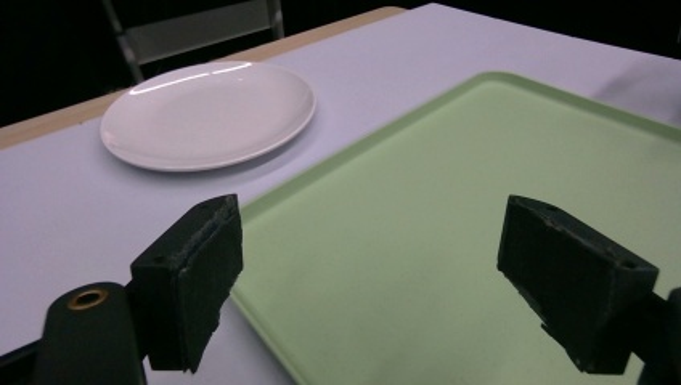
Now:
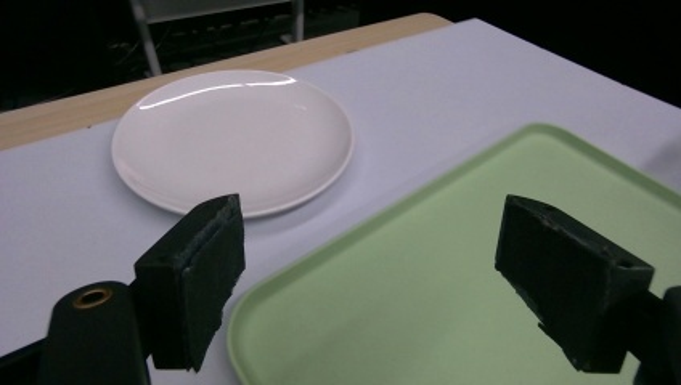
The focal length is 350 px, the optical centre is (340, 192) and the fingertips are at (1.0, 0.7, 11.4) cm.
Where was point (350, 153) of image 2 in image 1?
[313, 110]
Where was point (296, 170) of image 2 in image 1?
[268, 129]
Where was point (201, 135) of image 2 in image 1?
[182, 113]
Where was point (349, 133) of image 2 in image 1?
[310, 97]
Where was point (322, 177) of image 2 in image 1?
[289, 127]
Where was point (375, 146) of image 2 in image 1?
[337, 107]
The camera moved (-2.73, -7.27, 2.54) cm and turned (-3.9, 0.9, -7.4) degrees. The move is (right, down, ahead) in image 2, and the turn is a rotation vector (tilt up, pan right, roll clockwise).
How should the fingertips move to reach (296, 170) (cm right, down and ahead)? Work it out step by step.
Same point in image 1: (268, 129)
Lens distortion: small
Corrected for the turn = (268, 129) rotated by (3.9, -0.9, 7.4) degrees = (272, 95)
Parallax in y = 95 - 170 = -75 px
Pixels from centre = 95 - 192 = -97 px
Depth = (focal length * move down - pixels from centre * move ahead) / parallax = (350 * (-7.27) - (-97) * 2.54) / (-75) = (-2544.5 - (-246.38)) / (-75) = -2298.12 / (-75) = 30.6 cm
Right of the camera = (x - centre x) * depth / focal length = (296 - 340) * 30.6 / 350 = -3.8 cm
Down from the camera = (y - centre y) * depth / focal length = (170 - 192) * 30.6 / 350 = -1.9 cm
Offset = (right, down, depth) - fingertips = (-3.8, -1.9, 30.6) - (1.0, 0.7, 11.4) = (-4.8, -2.6, 19.2) cm
Is that point where the fingertips would close? no
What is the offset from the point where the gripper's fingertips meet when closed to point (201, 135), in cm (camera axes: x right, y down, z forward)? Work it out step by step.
Same point in image 1: (182, 113)
Lens distortion: small
Corrected for the turn = (182, 113) rotated by (3.9, -0.9, 7.4) degrees = (185, 66)
Parallax in y = 66 - 135 = -69 px
Pixels from centre = 66 - 192 = -126 px
Depth = (focal length * move down - pixels from centre * move ahead) / parallax = (350 * (-7.27) - (-126) * 2.54) / (-69) = (-2544.5 - (-320.04)) / (-69) = -2224.46 / (-69) = 32.2 cm
Right of the camera = (x - centre x) * depth / focal length = (201 - 340) * 32.2 / 350 = -12.8 cm
Down from the camera = (y - centre y) * depth / focal length = (135 - 192) * 32.2 / 350 = -5.2 cm
Offset = (right, down, depth) - fingertips = (-12.8, -5.2, 32.2) - (1.0, 0.7, 11.4) = (-13.8, -5.9, 20.8) cm
Is that point where the fingertips would close? no
